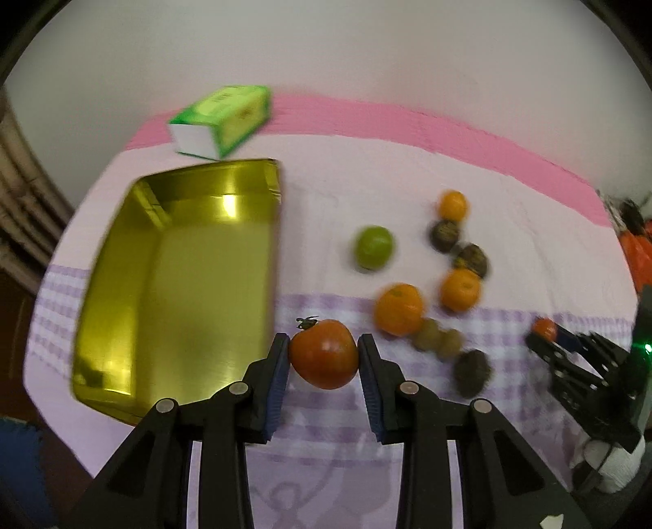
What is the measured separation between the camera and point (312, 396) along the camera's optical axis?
171 millimetres

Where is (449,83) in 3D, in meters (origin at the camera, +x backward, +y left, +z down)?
(-0.322, -0.233, -0.361)

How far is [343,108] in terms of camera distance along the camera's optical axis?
37.4 cm

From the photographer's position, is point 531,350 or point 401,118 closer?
point 531,350

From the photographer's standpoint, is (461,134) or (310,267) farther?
(461,134)

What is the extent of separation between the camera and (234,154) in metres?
0.30

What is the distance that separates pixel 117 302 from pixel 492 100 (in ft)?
2.19

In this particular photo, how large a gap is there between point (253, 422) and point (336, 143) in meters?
0.34

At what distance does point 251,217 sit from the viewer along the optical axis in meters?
0.24

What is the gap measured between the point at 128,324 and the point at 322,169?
0.27m

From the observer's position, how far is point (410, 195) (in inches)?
10.73

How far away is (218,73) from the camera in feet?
1.09

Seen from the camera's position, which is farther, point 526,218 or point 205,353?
point 526,218

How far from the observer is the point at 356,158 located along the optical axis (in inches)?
11.82

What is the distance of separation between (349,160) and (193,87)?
384 mm

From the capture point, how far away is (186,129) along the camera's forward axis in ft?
0.84

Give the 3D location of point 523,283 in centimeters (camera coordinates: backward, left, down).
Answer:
(-22.7, -23.3, 0.8)

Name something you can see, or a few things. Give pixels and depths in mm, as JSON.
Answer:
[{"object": "gold toffee tin", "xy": [183, 285], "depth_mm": 205}, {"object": "green tissue pack", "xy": [222, 120], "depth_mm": 253}, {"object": "red tomato", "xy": [324, 360], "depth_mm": 106}]
